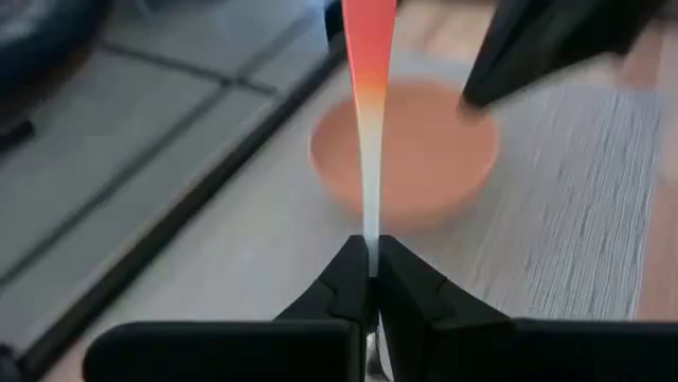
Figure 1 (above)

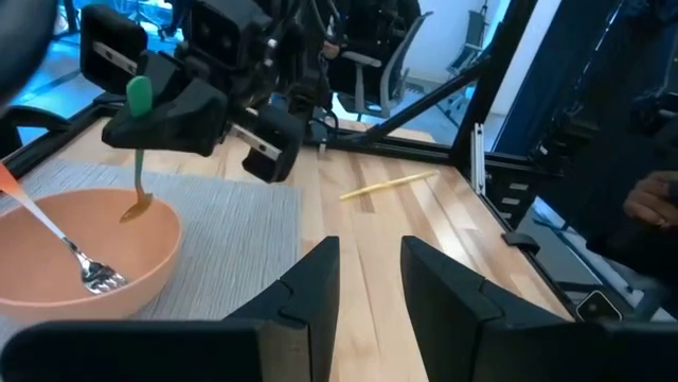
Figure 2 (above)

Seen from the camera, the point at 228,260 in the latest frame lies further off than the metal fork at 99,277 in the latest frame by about 0.1 meters.
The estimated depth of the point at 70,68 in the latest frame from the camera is 3.0 meters.
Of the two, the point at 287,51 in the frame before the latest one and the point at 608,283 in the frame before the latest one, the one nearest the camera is the point at 608,283 in the frame before the latest one.
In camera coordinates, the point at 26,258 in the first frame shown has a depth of 1.4 meters.
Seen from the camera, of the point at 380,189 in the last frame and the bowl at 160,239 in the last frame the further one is the point at 380,189 in the last frame.
